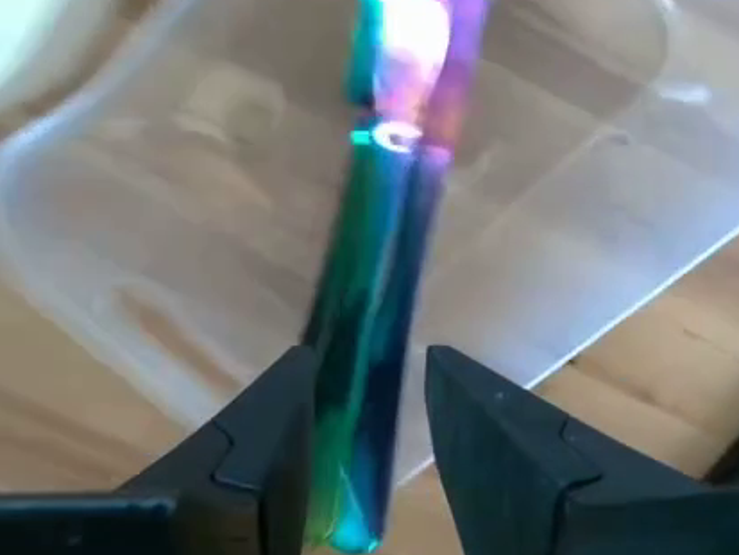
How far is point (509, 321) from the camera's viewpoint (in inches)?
9.58

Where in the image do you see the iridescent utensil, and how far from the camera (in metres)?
(387, 213), 0.153 metres

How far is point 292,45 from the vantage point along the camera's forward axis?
199mm

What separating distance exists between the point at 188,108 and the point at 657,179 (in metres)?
0.176

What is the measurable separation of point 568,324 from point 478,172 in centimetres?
7.5

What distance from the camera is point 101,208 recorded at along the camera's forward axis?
0.714 ft

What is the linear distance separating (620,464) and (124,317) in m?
0.214

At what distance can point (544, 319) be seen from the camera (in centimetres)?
24.4

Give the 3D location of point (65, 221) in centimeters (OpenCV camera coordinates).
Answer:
(-12.0, -2.2, 21.9)

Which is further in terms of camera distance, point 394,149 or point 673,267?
point 673,267

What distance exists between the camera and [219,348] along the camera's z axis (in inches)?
9.54

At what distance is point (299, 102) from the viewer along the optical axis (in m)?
0.207

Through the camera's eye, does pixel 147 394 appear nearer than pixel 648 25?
No

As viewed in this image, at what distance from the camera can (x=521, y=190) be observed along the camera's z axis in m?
0.223

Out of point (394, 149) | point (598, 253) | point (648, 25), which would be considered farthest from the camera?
point (598, 253)

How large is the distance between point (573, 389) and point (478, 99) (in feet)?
0.427

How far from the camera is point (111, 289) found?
23.0 cm

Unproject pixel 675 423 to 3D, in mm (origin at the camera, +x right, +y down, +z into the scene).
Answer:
(133, 64, 265)
